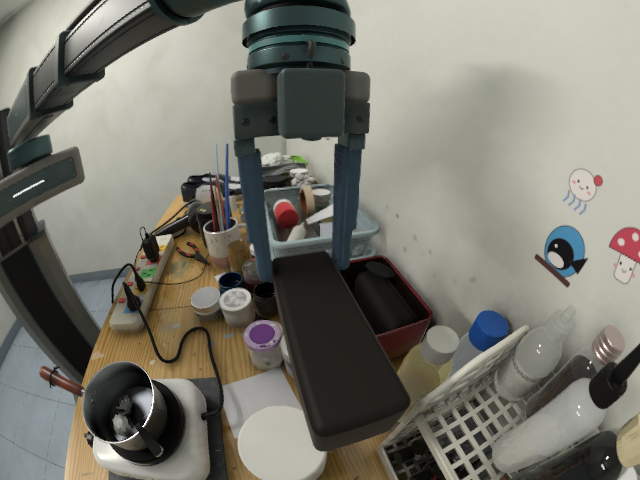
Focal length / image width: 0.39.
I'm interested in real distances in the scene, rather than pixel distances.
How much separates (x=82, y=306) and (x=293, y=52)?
101.2 centimetres

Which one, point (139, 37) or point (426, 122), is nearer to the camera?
point (139, 37)

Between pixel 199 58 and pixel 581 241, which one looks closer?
pixel 581 241

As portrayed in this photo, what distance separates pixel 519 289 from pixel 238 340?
1.312 feet

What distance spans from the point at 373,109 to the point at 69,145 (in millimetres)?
2000

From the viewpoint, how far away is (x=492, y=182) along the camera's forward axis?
0.206 metres

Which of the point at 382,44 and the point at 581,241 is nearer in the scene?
the point at 581,241

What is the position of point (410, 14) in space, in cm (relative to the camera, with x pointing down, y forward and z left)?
(-32.9, 23.6, -13.2)

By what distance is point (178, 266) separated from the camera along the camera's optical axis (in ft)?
1.785

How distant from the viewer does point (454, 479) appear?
9.2 cm

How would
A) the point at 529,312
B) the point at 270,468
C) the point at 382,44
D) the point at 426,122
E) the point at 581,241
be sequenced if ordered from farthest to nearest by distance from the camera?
the point at 382,44
the point at 426,122
the point at 529,312
the point at 270,468
the point at 581,241

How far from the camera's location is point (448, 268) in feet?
0.966

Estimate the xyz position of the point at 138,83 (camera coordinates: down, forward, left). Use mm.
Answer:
(-975, 1022, 1131)

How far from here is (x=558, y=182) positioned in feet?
0.432

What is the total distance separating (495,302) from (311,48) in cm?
28.3

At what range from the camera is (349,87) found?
0.123m

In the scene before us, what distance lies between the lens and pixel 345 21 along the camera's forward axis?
0.095 m

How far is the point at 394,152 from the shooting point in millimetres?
379

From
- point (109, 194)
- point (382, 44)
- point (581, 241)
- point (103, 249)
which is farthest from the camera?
point (103, 249)

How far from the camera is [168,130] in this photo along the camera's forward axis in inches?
49.06

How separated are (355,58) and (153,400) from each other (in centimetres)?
65.2

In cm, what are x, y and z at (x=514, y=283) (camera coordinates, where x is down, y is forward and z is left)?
(4.4, 19.1, -19.5)

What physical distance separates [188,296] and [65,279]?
573 mm
